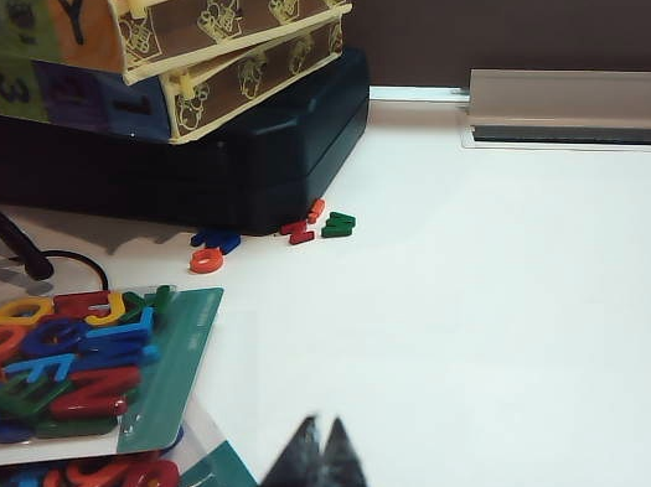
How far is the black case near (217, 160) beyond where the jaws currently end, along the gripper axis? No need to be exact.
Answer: 0.31 metres
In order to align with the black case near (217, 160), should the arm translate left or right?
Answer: left
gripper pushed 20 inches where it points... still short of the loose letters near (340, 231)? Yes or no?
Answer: no
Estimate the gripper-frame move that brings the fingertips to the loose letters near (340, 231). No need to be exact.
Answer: left 0.02 metres, down 0.14 metres, forward 0.32 metres
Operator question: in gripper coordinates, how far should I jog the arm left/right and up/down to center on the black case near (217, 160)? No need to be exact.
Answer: left 0.11 metres, down 0.08 metres
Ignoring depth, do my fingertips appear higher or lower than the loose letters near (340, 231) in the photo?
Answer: lower
